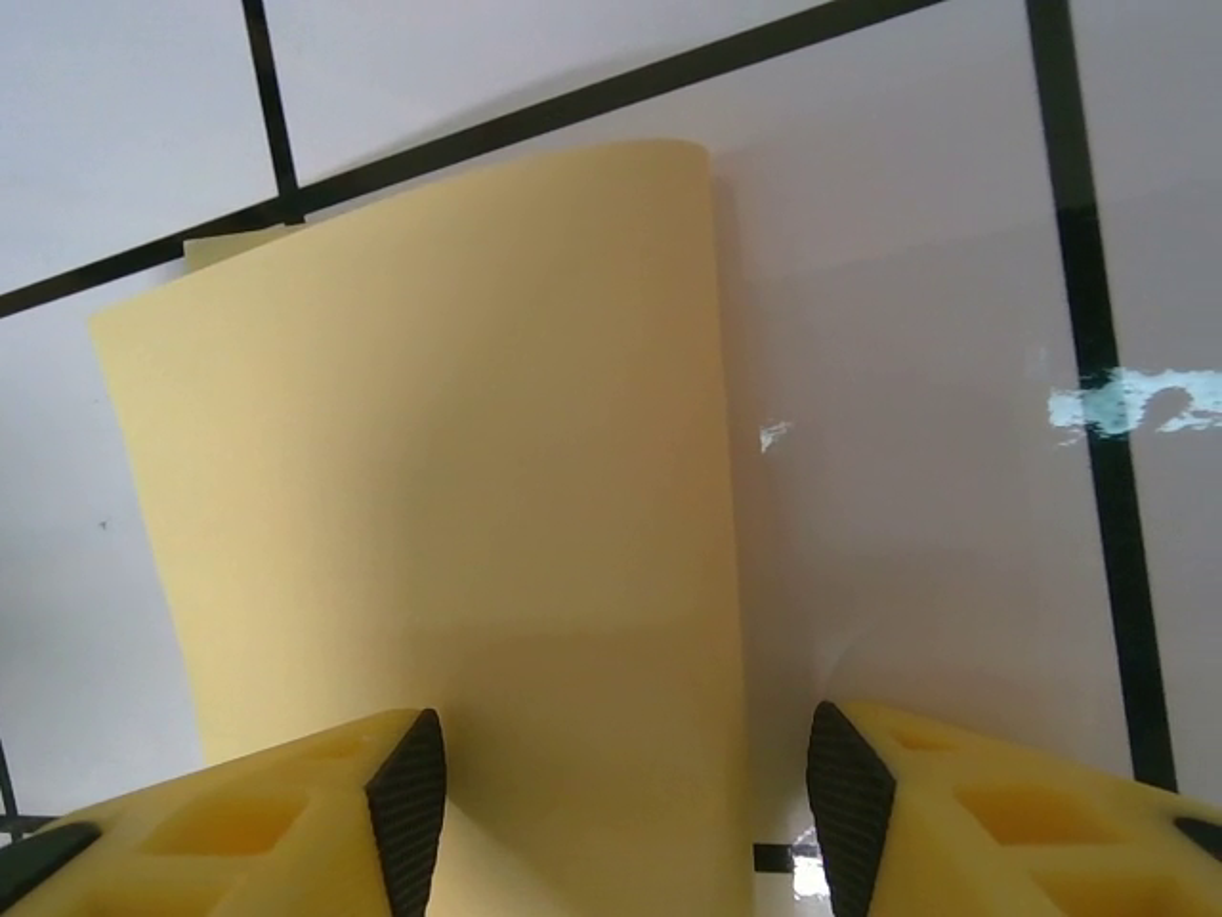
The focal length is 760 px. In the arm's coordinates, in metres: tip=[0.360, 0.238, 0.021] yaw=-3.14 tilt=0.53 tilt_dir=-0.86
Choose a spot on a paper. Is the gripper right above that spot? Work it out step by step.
Paper: pixel (442, 480)
Going straight down, the gripper lands at: (640, 729)
Gap right in the picture ≈ -0.027 m
Gap up in the picture ≈ 0.032 m
Picture right, in the arm's axes = (cos(yaw), sin(yaw)) = (cos(-3.14), sin(-3.14)) = (-1.000, -0.002)
Picture up, in the arm's axes = (-sin(yaw), cos(yaw)) = (0.002, -1.000)
Move = gap right × picture right + gap up × picture up = -0.027 × (-1.000, -0.002) + 0.032 × (0.002, -1.000) = (0.027, -0.032) m
Goal = tip + move = (0.360, 0.238) + (0.027, -0.032) = (0.387, 0.206) m
Distance to move = √(0.027² + (-0.032)²) = 0.042 m
Lined up (within 0.02 m)? 0.042 ≥ 0.02, so no
